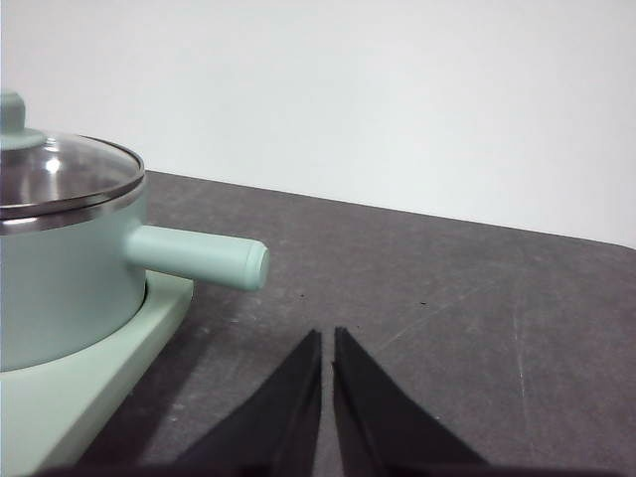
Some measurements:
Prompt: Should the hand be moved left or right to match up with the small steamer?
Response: Left.

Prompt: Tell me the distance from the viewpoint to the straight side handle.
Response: 26 cm.

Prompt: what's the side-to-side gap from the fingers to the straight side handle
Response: Left 7 cm.

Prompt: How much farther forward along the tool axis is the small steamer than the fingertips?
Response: 11 cm.

